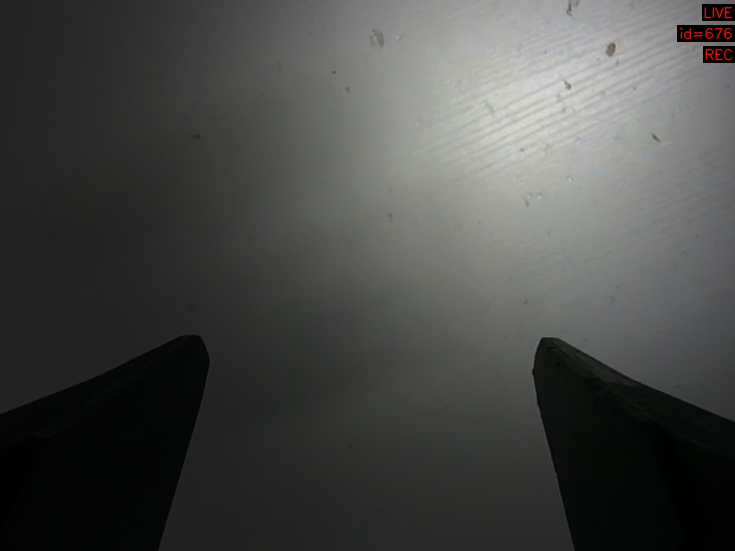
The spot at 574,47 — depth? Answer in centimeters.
25.1 centimetres
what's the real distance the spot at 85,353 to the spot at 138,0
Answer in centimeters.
18.1 centimetres
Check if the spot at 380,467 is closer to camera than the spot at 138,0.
No
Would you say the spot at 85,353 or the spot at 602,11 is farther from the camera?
The spot at 85,353
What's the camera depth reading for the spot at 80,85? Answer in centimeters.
26.8 centimetres
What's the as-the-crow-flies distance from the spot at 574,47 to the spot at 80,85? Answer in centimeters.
23.4 centimetres
